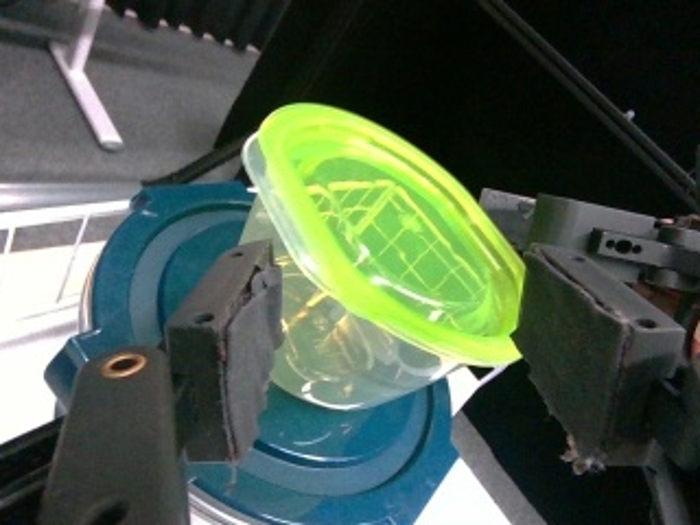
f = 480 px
The point at column 298, row 73 appears at a camera distance of 1474 mm.
The range from the camera to the point at column 329, row 451 is 157 mm.
In this image, the depth of the point at column 572, row 173 is roughly 1088 mm.
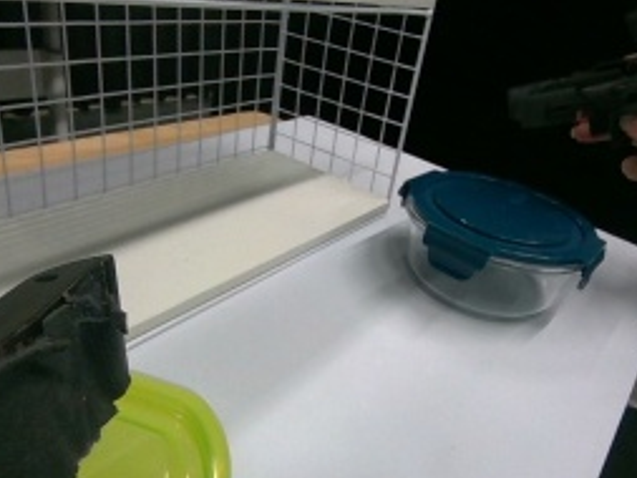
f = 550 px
The point at column 595, row 345 appears at a camera distance of 393 mm.
The range from the camera to the point at column 555, row 96 is 398 mm.
In this image, the depth of the point at column 396, row 230 is roughly 513 mm.
